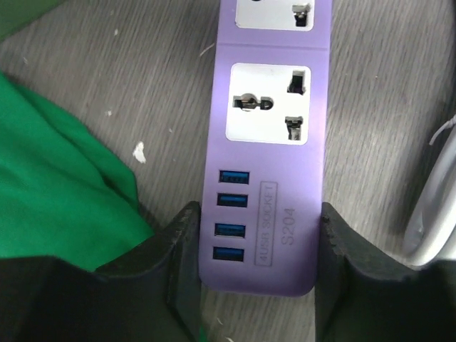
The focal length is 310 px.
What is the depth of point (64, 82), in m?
0.163
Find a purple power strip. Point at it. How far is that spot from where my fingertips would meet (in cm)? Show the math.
Where the fingertips would meet: pixel (258, 210), depth ≈ 14.9 cm
Purple power strip: pixel (258, 258), depth ≈ 11.2 cm
Ahead = object depth − fingertip depth = 11.2 − 14.9 = -3.7 cm
Right of the fingertips ≈ 0.1 cm
Down from the fingertips ≈ 1.3 cm
Total distance = √(ahead² + right² + down²) = √((-3.7)² + 0.1² + 1.3²) = 3.9 cm
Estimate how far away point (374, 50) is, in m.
0.161
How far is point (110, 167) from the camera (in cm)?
14.9
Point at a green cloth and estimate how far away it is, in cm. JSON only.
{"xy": [50, 196], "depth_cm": 12.2}
